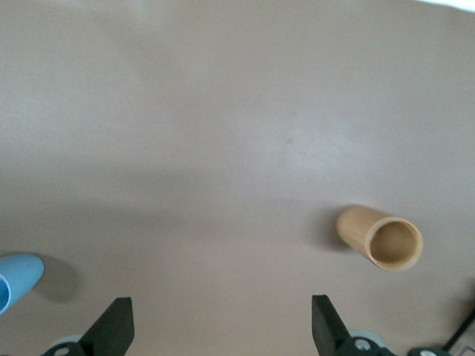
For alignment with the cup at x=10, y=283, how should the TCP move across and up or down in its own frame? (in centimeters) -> Shift 32.9 cm left and 10.9 cm down.
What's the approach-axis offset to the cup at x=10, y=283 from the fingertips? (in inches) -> About 10.6 in along the axis.
